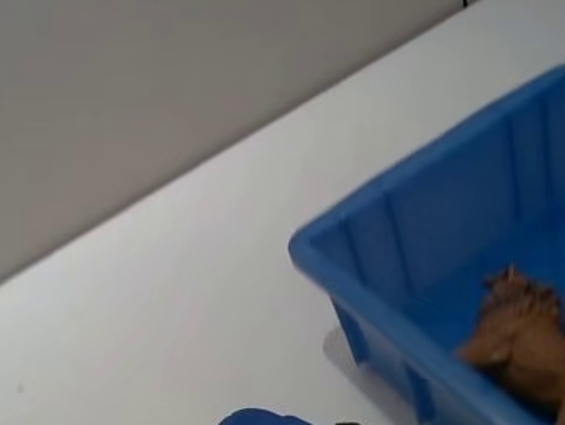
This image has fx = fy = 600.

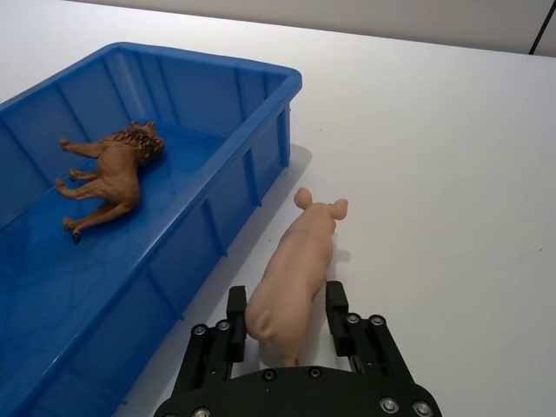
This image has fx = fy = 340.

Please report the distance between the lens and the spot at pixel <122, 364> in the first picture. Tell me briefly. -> Looks like 34 cm.
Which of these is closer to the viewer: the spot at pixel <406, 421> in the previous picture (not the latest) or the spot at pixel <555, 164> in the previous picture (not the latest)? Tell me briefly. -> The closer one is the spot at pixel <406, 421> in the previous picture (not the latest).
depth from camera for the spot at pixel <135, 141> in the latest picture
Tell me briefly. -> It's about 26 cm away.
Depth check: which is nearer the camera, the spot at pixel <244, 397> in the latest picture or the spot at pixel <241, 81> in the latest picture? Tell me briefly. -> The nearer one is the spot at pixel <244, 397> in the latest picture.
